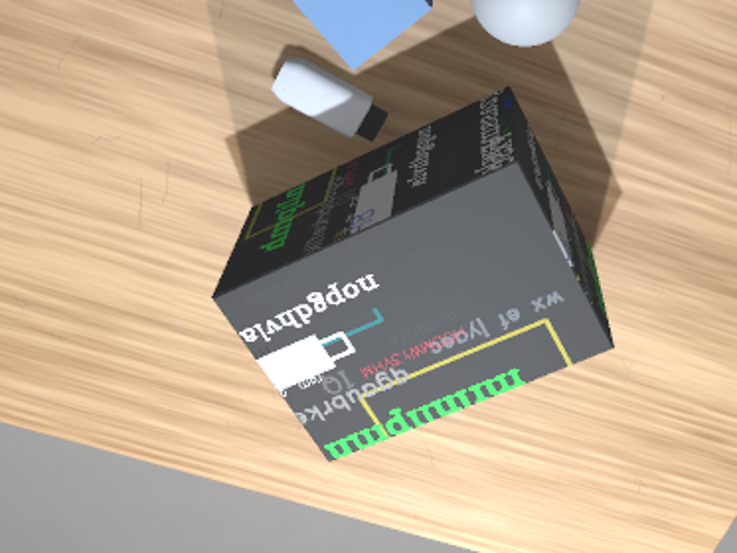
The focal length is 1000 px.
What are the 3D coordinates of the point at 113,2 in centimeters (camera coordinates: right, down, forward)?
(-10.7, -11.5, 43.0)

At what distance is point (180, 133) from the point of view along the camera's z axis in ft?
1.500

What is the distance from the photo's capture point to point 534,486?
0.542 m

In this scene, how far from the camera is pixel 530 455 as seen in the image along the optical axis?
1.743ft

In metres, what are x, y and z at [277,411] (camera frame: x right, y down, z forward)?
(-0.046, 0.070, 0.530)

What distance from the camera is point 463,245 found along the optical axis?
0.379 metres

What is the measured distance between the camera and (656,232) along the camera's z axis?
460 mm

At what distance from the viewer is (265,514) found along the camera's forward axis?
1.614 metres

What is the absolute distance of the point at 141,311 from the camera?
506 millimetres

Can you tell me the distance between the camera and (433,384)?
412mm
